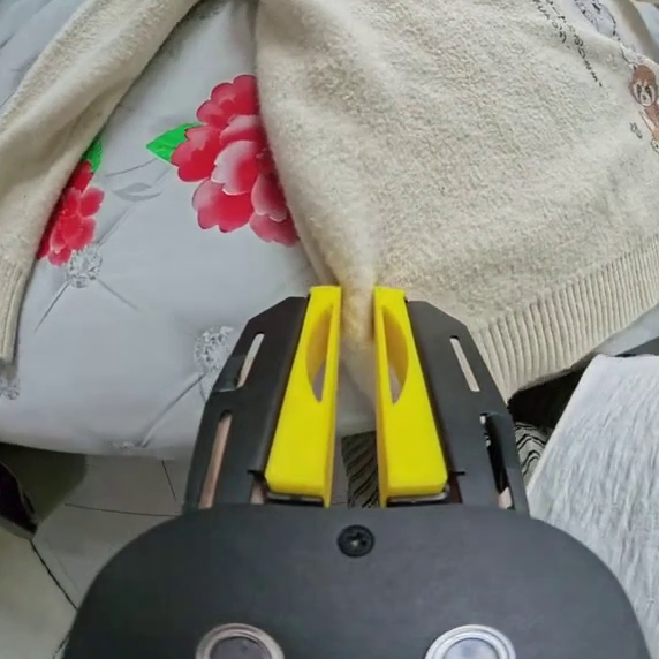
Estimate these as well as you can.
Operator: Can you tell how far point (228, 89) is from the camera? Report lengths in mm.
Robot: roughly 188 mm
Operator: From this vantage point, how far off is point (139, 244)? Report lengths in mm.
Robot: roughly 193 mm
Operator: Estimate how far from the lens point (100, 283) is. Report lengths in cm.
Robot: roughly 19.1 cm
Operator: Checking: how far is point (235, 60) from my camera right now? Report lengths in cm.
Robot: roughly 18.6 cm
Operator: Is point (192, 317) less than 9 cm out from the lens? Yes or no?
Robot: no
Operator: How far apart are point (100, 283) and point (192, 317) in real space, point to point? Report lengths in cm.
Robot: roughly 7.4 cm
